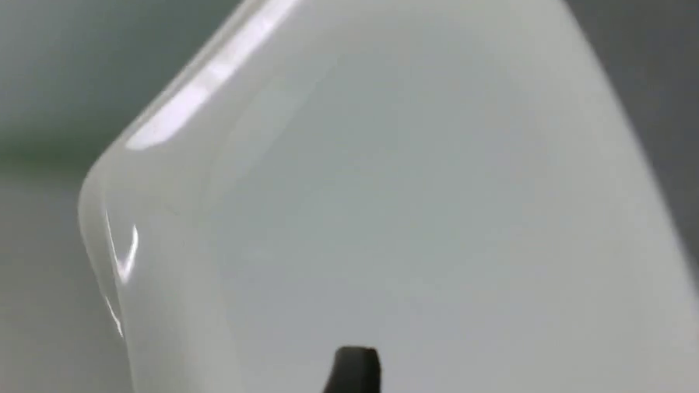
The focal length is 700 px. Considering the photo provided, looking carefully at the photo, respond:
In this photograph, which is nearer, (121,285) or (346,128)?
(346,128)

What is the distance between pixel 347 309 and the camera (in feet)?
0.981

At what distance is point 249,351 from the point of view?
32.4cm

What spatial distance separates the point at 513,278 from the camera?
10.14 inches

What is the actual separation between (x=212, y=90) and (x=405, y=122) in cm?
10.2

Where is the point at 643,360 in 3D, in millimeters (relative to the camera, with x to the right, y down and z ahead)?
(90, 51, 219)

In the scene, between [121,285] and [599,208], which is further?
[121,285]

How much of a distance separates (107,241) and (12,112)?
3.83 inches

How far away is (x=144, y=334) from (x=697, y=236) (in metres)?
0.251

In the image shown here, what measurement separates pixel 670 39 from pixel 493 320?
12.8 cm

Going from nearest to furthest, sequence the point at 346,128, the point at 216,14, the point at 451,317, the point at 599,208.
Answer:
the point at 599,208, the point at 451,317, the point at 346,128, the point at 216,14

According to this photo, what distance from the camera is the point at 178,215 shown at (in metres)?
0.346

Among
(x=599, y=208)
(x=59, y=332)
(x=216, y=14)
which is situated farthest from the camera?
(x=216, y=14)

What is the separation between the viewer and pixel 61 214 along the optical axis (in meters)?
0.403

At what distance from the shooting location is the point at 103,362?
35.3 cm

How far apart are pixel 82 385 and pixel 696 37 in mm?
308

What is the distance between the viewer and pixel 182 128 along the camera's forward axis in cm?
34.2

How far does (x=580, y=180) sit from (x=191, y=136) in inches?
7.37

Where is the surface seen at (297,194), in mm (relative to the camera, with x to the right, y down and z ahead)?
(-23, -1, 316)

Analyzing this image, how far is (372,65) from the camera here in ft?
0.969

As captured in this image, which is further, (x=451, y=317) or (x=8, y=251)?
(x=8, y=251)

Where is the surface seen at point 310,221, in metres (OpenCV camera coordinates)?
(-0.017, 0.011, 0.312)

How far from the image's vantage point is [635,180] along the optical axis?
9.14 inches
